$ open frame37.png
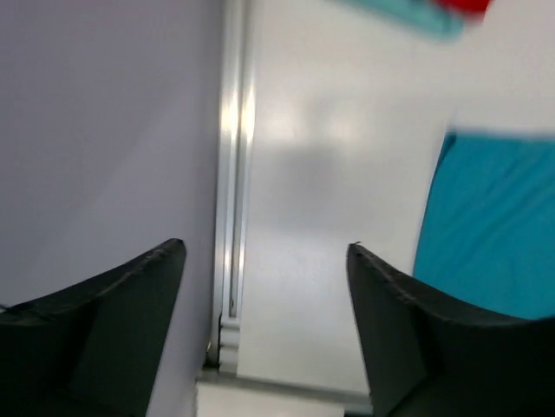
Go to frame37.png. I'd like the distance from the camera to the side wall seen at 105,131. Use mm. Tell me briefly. Roughly 194 millimetres from the viewpoint.
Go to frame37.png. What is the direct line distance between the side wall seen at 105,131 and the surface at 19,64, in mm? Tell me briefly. About 61 millimetres.
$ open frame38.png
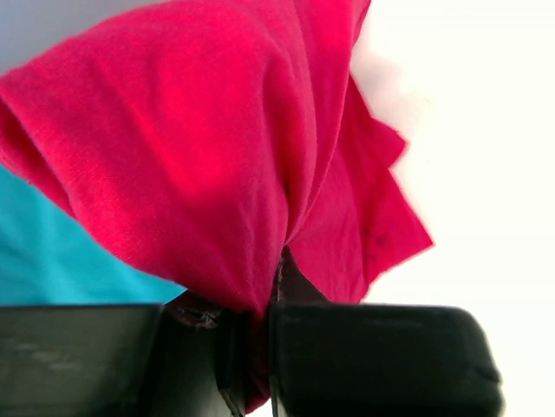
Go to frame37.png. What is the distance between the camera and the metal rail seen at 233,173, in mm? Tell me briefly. Roughly 388 millimetres from the viewpoint.
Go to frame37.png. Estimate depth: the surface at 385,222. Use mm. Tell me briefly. 382 millimetres.
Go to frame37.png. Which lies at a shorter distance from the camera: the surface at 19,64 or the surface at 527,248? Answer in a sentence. I'd say the surface at 19,64.
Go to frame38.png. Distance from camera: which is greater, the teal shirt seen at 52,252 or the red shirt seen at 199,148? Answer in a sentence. My answer is the teal shirt.
